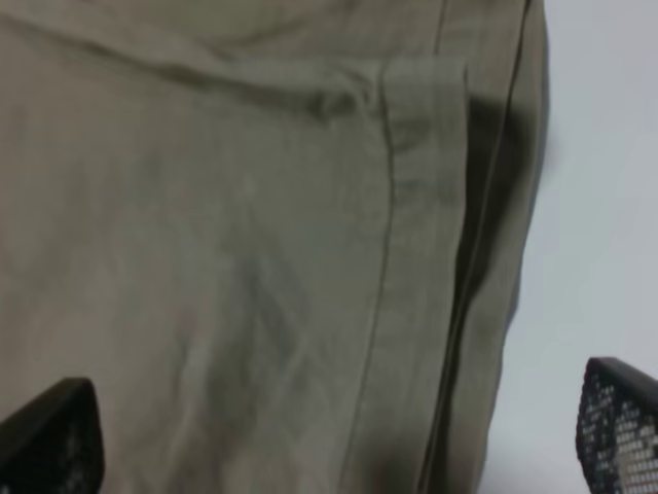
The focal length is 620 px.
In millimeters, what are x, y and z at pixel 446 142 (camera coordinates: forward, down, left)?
(173, -29, -32)

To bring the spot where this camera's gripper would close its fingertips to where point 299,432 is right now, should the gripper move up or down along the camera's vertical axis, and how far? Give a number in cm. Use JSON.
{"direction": "down", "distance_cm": 2.7}

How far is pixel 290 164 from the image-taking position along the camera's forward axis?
0.648 feet

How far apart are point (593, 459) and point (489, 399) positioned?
0.061m

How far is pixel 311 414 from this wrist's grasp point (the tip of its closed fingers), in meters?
0.077

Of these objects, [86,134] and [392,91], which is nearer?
[392,91]

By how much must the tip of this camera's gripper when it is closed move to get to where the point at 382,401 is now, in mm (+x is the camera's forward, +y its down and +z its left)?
(60, 14, -12)

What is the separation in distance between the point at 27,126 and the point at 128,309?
0.248 feet

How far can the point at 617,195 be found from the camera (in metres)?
0.177

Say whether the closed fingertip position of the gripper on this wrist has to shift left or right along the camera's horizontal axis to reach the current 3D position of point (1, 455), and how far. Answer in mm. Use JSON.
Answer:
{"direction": "left", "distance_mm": 49}

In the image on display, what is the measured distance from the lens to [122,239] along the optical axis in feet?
0.689

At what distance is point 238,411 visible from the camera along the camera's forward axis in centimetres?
19.5

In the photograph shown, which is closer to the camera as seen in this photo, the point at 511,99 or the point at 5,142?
the point at 511,99

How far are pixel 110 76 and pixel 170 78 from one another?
0.084ft

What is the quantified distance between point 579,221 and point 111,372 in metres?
0.157

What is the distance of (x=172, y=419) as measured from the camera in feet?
0.679

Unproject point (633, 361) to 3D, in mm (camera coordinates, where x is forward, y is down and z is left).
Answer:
(175, 32, -84)

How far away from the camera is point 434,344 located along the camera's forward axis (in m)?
0.183

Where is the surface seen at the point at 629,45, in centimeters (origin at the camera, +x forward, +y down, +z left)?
(17.7, -5.6, -8.3)

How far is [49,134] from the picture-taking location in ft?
0.725

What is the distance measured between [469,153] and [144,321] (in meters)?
0.117

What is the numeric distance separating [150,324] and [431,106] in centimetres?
11.4

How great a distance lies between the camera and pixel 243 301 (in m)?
0.191

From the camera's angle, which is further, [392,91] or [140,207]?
[140,207]

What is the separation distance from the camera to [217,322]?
195 mm
